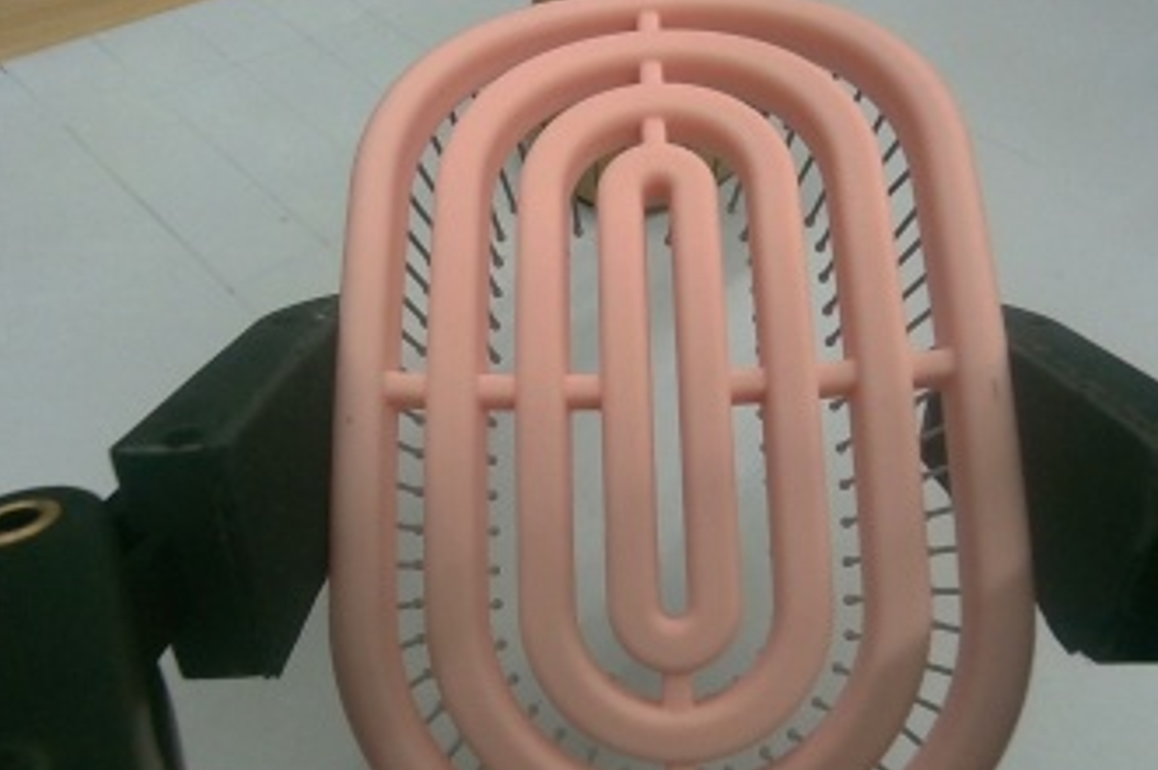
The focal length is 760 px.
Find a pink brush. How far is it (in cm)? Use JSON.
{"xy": [582, 673], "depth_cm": 7.4}
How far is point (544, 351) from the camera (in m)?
0.079
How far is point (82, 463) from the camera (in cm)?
17.4
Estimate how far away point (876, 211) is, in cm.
8.1
